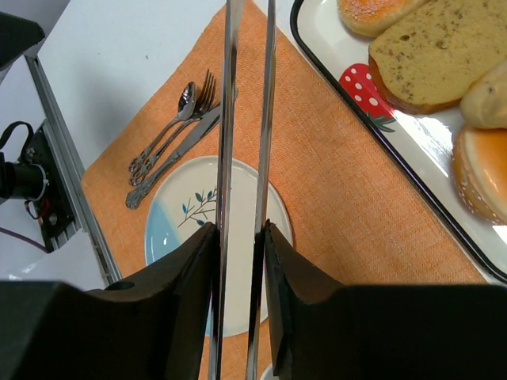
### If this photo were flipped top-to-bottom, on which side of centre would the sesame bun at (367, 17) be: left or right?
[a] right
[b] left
a

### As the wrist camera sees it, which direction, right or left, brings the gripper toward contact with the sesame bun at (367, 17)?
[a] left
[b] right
b

